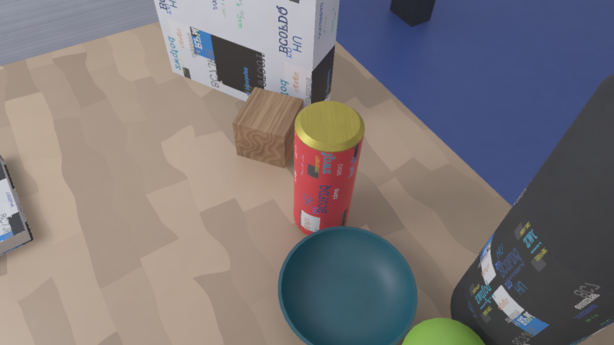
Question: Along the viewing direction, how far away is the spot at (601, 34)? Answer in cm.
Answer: 198.2

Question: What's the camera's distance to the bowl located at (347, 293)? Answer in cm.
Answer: 38.0

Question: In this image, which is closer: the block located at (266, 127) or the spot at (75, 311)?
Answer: spot at (75, 311)

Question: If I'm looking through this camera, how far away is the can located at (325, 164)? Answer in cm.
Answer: 32.4

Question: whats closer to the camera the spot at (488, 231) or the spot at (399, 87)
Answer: spot at (488, 231)

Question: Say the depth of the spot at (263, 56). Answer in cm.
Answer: 45.9

